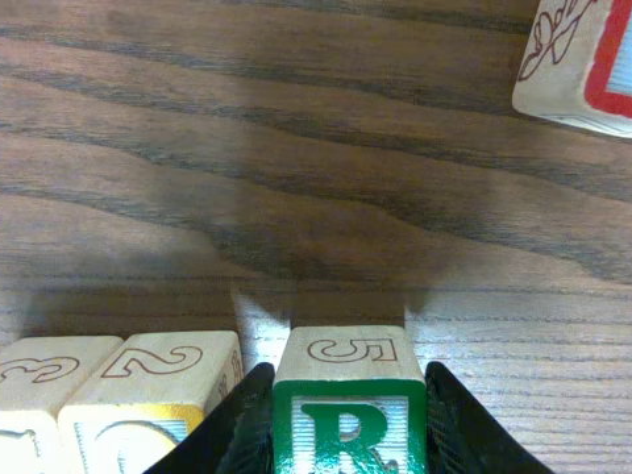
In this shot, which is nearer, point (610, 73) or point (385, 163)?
point (610, 73)

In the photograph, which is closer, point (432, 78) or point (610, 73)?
point (610, 73)

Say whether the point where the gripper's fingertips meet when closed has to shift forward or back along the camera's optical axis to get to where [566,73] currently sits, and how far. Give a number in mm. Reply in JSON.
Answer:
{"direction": "back", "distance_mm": 24}

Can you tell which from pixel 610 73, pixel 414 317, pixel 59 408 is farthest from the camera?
pixel 414 317

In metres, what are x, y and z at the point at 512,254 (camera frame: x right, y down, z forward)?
(0.049, 0.004, 0.104)

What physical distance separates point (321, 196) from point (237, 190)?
0.020 metres

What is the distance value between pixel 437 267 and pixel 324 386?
45mm

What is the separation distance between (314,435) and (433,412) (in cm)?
2.2

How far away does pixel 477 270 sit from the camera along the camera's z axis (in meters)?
0.106

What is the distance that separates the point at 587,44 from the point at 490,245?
50 mm

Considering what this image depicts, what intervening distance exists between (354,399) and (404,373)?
0.011 meters

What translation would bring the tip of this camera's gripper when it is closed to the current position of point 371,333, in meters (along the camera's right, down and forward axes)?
(0.009, -0.010, 0.008)

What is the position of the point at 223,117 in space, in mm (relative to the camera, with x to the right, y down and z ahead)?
(-21, -27, 99)

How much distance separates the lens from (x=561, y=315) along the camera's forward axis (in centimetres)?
10.7

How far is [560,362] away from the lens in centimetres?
11.1

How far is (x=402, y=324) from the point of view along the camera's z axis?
111 millimetres

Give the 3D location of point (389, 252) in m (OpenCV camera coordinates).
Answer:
(0.018, 0.004, 0.106)

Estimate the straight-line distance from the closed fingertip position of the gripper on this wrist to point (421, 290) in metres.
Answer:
0.033

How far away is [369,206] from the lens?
103 mm

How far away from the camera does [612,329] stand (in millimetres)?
108

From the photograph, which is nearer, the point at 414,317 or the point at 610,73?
the point at 610,73

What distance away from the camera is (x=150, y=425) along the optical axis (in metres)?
0.087

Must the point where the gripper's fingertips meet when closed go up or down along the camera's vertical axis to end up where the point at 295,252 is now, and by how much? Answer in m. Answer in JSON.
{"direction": "up", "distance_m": 0.030}

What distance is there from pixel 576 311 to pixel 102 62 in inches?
5.10

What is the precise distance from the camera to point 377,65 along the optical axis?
9.4cm

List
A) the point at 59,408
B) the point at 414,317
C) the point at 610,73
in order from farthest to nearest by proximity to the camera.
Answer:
the point at 414,317, the point at 59,408, the point at 610,73

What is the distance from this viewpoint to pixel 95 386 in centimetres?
9.4
